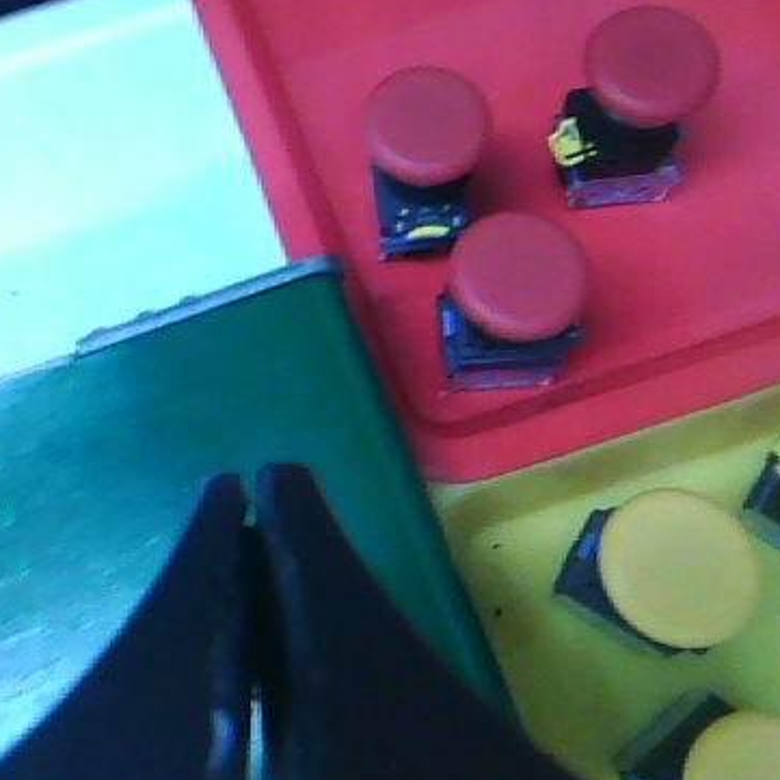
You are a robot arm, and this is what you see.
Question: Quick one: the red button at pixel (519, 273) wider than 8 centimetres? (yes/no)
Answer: No

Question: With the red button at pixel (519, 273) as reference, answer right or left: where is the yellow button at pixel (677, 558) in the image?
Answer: right

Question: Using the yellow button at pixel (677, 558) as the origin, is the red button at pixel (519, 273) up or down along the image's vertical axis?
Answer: up

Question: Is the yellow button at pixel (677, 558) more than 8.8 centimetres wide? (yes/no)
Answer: No

